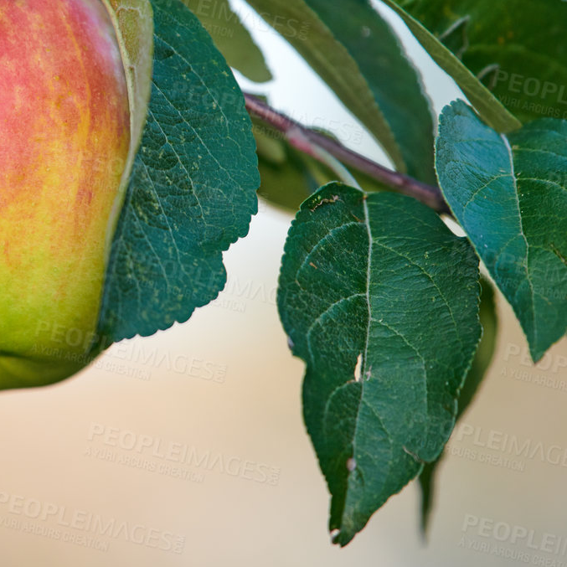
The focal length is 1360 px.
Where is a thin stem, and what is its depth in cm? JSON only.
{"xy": [344, 156], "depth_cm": 30.2}
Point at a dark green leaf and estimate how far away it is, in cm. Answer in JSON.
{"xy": [378, 340], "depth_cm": 23.9}
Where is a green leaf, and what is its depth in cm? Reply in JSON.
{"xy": [180, 183], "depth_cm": 23.2}
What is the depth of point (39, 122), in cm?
24.7
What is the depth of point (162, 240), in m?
0.227
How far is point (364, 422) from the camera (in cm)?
23.5
